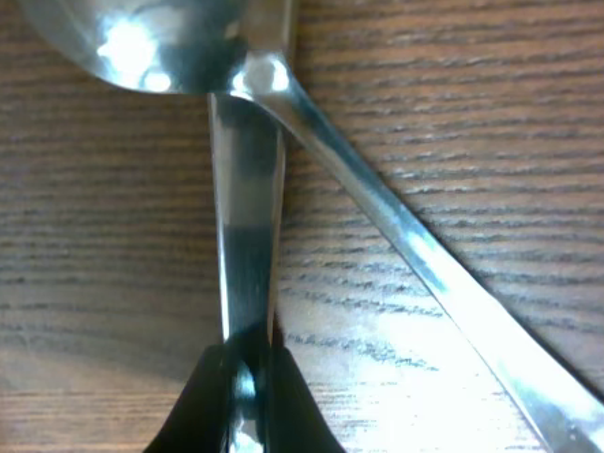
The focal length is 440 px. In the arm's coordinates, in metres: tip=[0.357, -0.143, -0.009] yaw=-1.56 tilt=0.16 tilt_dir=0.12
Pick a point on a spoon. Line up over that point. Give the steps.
Spoon: at (164, 25)
Where the gripper would land: (243, 368)
Error right in the picture: about -0.013 m
Error up in the picture: about 0.068 m
Picture right, in the arm's axes = (cos(yaw), sin(yaw)) = (cos(-1.56), sin(-1.56)) = (0.011, -1.000)
Picture up, in the arm's axes = (-sin(yaw), cos(yaw)) = (1.000, 0.011)
Move = error right * picture right + error up * picture up = -0.013 * (0.011, -1.000) + 0.068 * (1.000, 0.011) = (0.068, 0.014) m
Target = tip + move = (0.357, -0.143) + (0.068, 0.014) = (0.425, -0.129) m
Length of the move = sqrt(0.068^2 + 0.014^2) = 0.069 m
Lined up before the move (within 0.02 m)? 0.069 >= 0.02, so no
